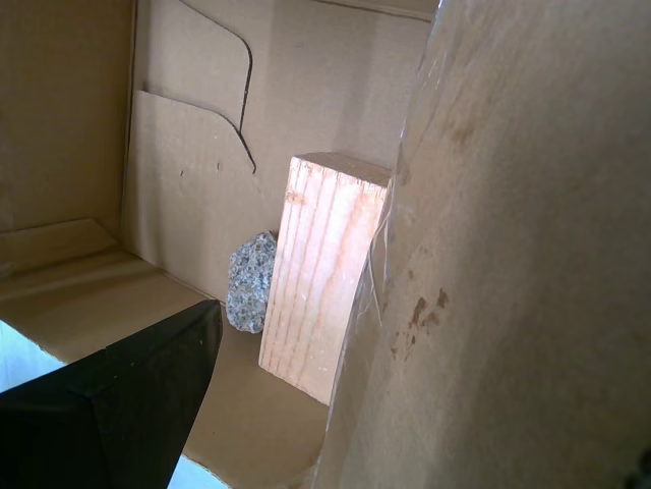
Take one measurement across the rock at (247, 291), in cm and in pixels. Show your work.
Actual size: about 5.7 cm
Edges: (242, 330), (255, 236)
Apparent size = sqrt((255 - 242)^2 + (330 - 236)^2) = 95 px
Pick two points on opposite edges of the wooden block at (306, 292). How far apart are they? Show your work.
Actual size: about 12.5 cm
Edges: (283, 379), (344, 156)
Apparent size = sqrt((344 - 283)^2 + (379 - 156)^2) = 231 px
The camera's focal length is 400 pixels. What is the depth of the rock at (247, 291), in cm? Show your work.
Depth = focal length * actual size / apparent size = 400 * 5.7 / 95 = 24.0 cm
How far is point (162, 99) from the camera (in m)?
0.257
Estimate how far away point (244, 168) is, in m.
0.244
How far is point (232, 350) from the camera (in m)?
0.236
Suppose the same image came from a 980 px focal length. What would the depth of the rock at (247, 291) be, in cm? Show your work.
Depth = focal length * actual size / apparent size = 980 * 5.7 / 95 = 58.8 cm
